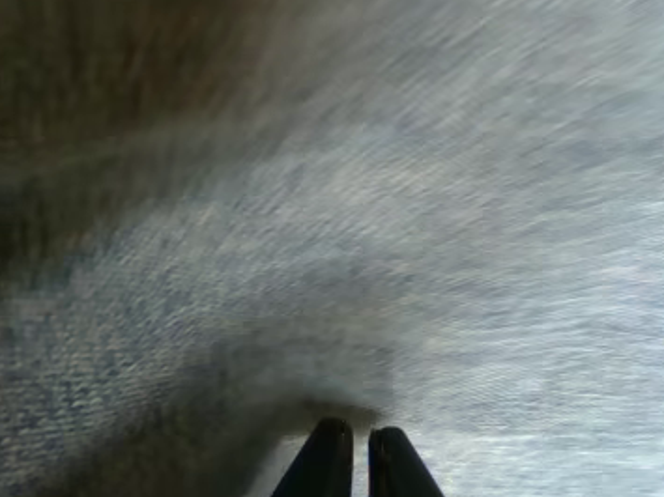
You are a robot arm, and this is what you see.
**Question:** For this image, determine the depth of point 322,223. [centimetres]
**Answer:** 10.0 centimetres

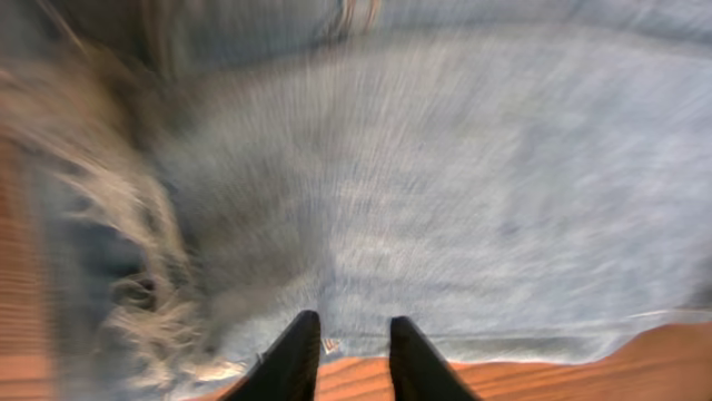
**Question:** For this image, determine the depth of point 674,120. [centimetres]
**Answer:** 22.5 centimetres

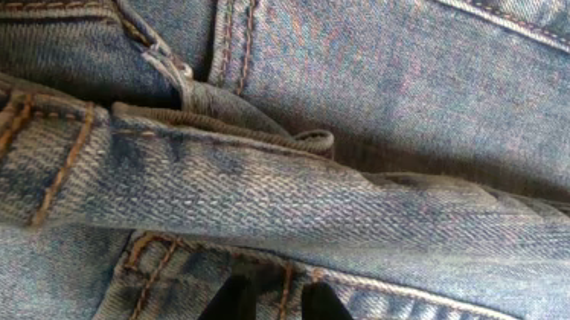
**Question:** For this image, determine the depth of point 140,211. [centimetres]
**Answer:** 8.4 centimetres

